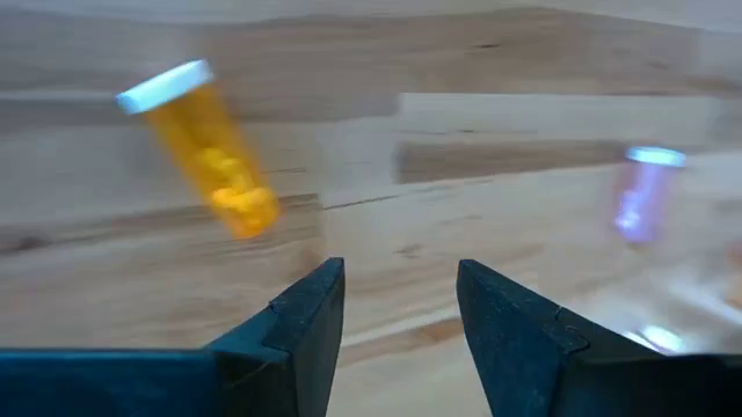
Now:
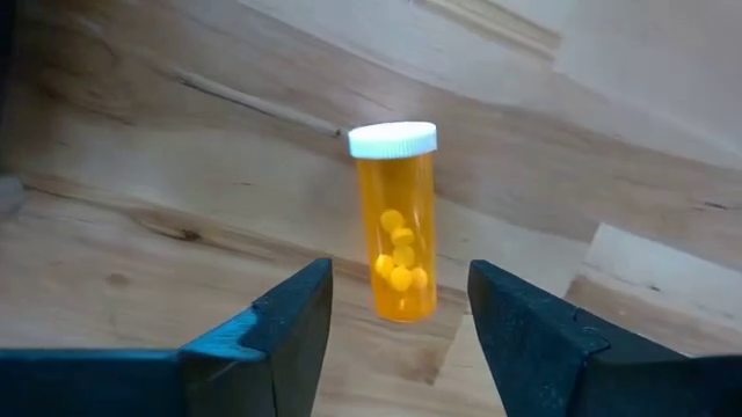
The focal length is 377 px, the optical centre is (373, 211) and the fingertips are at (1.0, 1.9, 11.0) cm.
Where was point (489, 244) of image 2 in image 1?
[311, 147]
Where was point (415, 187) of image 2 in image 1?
[204, 119]
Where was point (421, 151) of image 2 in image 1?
[191, 85]
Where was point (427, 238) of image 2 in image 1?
[245, 160]
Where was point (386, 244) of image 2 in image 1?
[215, 179]
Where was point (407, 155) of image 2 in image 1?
[181, 94]
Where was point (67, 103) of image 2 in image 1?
out of view
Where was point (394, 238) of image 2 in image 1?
[222, 171]
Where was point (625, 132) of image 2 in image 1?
[387, 9]
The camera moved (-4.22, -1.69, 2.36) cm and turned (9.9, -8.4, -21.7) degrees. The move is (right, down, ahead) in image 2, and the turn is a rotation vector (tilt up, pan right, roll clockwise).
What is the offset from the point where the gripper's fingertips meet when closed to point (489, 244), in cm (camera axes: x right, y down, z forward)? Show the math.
Match in image 1: (311, 147)
Lens distortion: small
With the camera's turn undone = (311, 147) rotated by (-9.9, 8.4, 21.7) degrees = (381, 204)
Parallax in x = 381 - 489 = -108 px
Pixels from centre = 381 - 373 = 8 px
Depth = (focal length · move right - pixels from centre · move ahead) / parallax = (377 · (-4.22) - 8 · 2.36) / (-108) = (-1590.94 - 18.88) / (-108) = -1609.82 / (-108) = 14.9 cm
Right of the camera = (x - centre x) · depth / focal length = (489 - 373) · 14.9 / 377 = 4.6 cm
Down from the camera = (y - centre y) · depth / focal length = (244 - 211) · 14.9 / 377 = 1.3 cm
From the fingertips = (right, down, depth) - fingertips = (4.6, 1.3, 14.9) - (1.0, 1.9, 11.0) = (3.6, -0.6, 3.9) cm
Between the fingers? no
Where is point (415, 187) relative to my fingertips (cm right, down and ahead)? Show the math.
Match in image 1: (204, 119)
Lens distortion: small
With the camera's turn undone = (204, 119) rotated by (-9.9, 8.4, 21.7) degrees = (300, 146)
Parallax in x = 300 - 415 = -115 px
Pixels from centre = 300 - 373 = -73 px
Depth = (focal length · move right - pixels from centre · move ahead) / parallax = (377 · (-4.22) - (-73) · 2.36) / (-115) = (-1590.94 - (-172.28)) / (-115) = -1418.66 / (-115) = 12.3 cm
Right of the camera = (x - centre x) · depth / focal length = (415 - 373) · 12.3 / 377 = 1.4 cm
Down from the camera = (y - centre y) · depth / focal length = (187 - 211) · 12.3 / 377 = -0.8 cm
From the fingertips = (right, down, depth) - fingertips = (1.4, -0.8, 12.3) - (1.0, 1.9, 11.0) = (0.4, -2.7, 1.3) cm
Between the fingers? no
